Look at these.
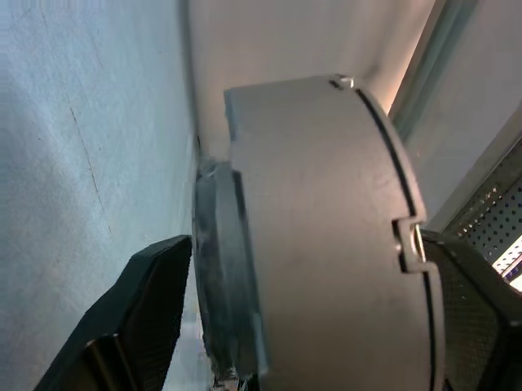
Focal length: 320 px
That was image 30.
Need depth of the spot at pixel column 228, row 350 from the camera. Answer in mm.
71 millimetres

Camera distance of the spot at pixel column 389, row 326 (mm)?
63 millimetres

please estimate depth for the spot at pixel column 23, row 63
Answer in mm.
125 millimetres

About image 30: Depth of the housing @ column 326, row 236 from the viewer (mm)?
64 millimetres

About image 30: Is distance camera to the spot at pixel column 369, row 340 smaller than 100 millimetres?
Yes

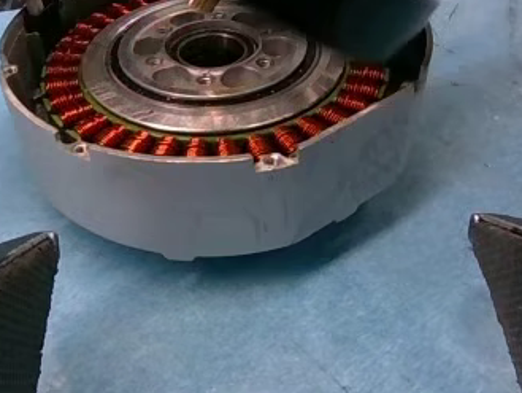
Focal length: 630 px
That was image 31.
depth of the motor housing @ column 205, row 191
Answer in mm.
107 millimetres

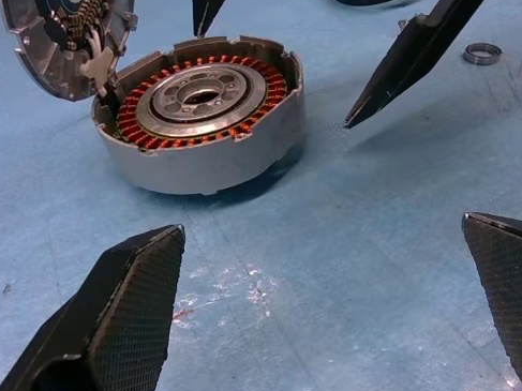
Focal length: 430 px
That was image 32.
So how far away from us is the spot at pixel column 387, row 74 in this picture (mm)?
159 millimetres

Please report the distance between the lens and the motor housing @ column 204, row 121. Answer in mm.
171 millimetres

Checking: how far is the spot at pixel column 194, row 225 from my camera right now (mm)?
171 millimetres

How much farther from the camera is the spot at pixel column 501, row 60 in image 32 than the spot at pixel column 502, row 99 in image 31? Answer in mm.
48 millimetres

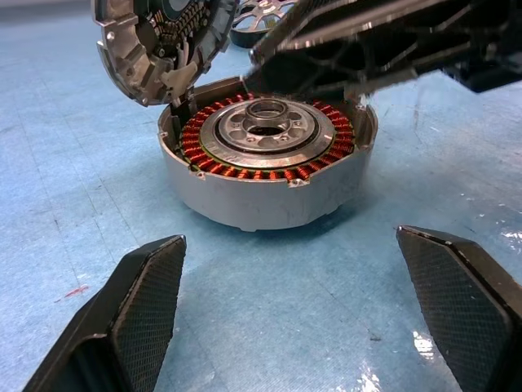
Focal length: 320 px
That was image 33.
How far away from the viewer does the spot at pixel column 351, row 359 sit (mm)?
99 millimetres

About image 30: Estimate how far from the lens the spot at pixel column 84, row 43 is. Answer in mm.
176 millimetres

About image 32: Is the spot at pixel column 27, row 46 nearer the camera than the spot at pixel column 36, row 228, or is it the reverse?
The spot at pixel column 27, row 46

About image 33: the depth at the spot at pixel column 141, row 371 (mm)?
70 millimetres

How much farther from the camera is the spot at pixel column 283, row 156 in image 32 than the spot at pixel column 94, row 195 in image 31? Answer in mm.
80 millimetres

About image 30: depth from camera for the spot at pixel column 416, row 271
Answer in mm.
64 millimetres

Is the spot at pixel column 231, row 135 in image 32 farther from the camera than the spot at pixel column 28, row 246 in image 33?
Yes

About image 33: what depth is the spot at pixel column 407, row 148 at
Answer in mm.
178 millimetres

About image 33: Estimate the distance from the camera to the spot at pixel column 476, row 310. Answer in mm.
67 millimetres

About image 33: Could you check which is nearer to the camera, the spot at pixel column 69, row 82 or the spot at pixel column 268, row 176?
The spot at pixel column 268, row 176

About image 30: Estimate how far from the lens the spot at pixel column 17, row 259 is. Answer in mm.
113 millimetres

